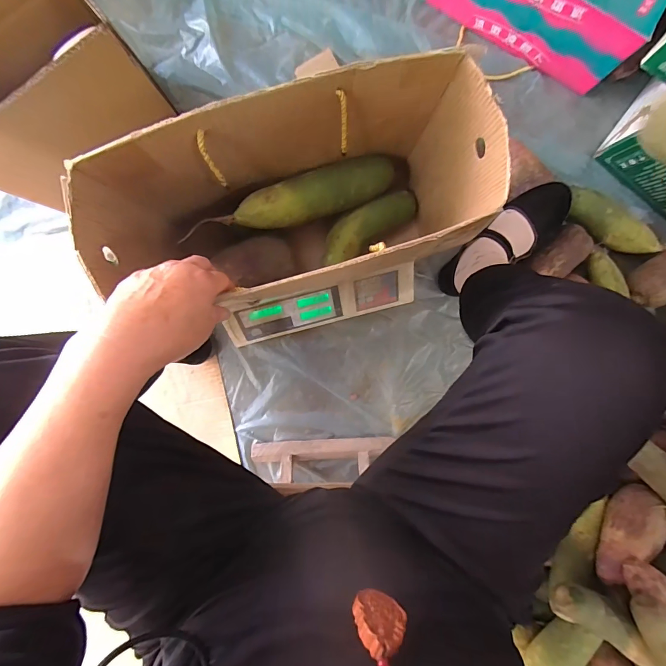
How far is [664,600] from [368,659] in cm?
59.2

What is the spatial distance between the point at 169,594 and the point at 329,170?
0.478 meters

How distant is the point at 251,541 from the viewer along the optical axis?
0.363m

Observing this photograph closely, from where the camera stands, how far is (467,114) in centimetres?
35.4

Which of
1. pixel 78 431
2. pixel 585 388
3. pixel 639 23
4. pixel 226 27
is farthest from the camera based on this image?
pixel 226 27

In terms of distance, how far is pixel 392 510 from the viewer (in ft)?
1.169

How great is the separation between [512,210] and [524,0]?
31.1 cm

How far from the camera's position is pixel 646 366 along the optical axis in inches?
9.98

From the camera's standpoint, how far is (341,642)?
0.226 metres

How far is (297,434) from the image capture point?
2.313 feet

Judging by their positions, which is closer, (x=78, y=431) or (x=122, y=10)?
(x=78, y=431)

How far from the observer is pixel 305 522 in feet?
1.185

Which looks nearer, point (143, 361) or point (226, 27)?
point (143, 361)

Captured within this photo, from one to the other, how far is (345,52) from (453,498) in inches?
28.58

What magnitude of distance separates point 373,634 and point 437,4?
35.55 inches

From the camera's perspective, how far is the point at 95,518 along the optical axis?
0.247 meters

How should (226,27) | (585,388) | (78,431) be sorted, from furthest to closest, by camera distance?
(226,27)
(585,388)
(78,431)

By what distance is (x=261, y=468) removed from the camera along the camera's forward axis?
0.719 meters

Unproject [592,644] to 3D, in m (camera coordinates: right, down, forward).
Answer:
(0.416, 0.500, 0.591)

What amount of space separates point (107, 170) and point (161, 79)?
461mm

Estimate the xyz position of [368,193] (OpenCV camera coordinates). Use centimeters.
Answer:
(4.8, -18.8, 49.6)

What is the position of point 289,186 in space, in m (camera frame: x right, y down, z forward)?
(-0.054, -0.183, 0.461)
